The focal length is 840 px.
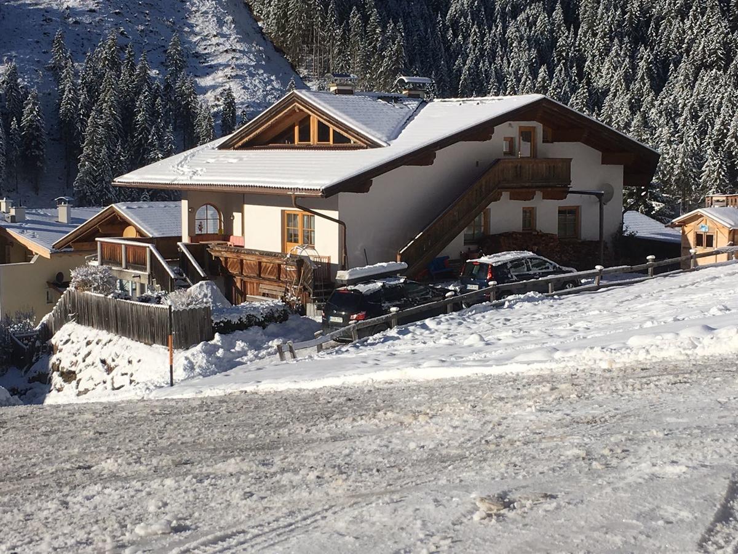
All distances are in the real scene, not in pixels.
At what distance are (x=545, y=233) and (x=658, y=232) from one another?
1268 cm

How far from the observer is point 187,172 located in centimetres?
3080

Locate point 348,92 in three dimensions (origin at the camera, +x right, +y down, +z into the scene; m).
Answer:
(-0.81, -7.24, 32.72)

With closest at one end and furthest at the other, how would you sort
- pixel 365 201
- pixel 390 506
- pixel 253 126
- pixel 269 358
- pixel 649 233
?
1. pixel 390 506
2. pixel 269 358
3. pixel 365 201
4. pixel 253 126
5. pixel 649 233

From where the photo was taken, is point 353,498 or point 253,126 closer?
point 353,498

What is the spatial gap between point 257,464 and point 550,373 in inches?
204

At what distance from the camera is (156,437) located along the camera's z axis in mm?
9766

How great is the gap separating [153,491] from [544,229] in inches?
1011

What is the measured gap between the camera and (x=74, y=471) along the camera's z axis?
27.5 feet

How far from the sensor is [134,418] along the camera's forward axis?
1144 cm

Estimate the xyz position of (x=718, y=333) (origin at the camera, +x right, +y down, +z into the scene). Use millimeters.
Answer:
(5391, 869, 12906)

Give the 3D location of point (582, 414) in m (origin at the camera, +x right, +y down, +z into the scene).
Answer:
(2.28, 1.47, 8.92)

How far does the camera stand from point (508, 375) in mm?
12070

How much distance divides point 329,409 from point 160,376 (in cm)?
1068

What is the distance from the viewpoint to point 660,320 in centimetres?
1633

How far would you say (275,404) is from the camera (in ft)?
38.1

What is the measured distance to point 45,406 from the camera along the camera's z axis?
47.1 feet

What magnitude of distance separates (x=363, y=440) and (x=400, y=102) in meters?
26.1

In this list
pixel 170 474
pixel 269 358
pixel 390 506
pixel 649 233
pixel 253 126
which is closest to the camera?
pixel 390 506

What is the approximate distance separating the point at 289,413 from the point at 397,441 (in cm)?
251

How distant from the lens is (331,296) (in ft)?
71.8

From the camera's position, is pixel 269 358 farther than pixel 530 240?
No

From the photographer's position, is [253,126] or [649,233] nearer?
[253,126]
